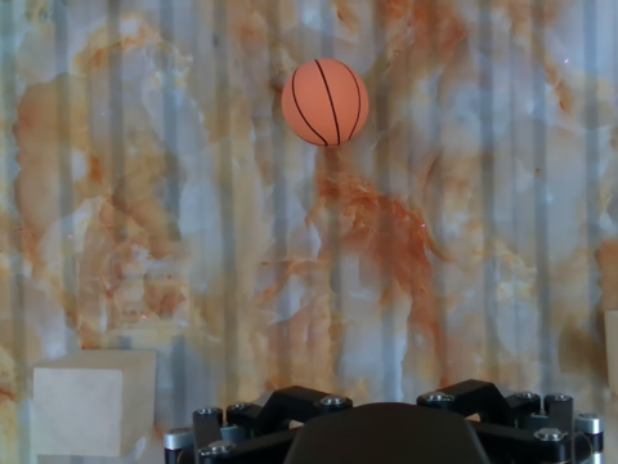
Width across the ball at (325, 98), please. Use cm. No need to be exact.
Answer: Around 6 cm
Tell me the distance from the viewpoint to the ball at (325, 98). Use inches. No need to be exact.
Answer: Around 15 in
